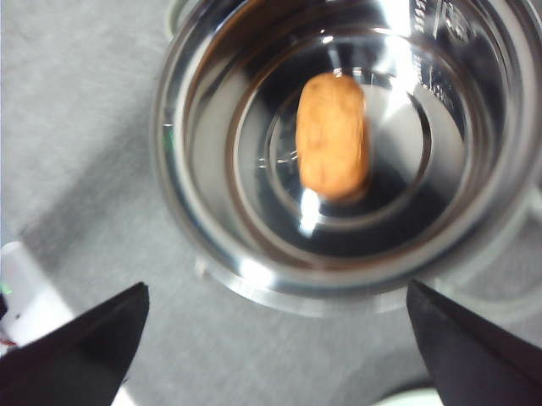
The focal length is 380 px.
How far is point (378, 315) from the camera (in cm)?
32.3
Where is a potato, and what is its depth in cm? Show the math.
Position in the image: (332, 143)
Edges: (326, 74), (336, 198)
Apparent size = √((336 - 326)² + (198 - 74)²) = 124 px
Actual size ≈ 9.1 cm
Depth = focal length · actual size / apparent size = 380 · 9.1 / 124 = 27.9 cm
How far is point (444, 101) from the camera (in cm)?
28.7
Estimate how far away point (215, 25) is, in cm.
27.4
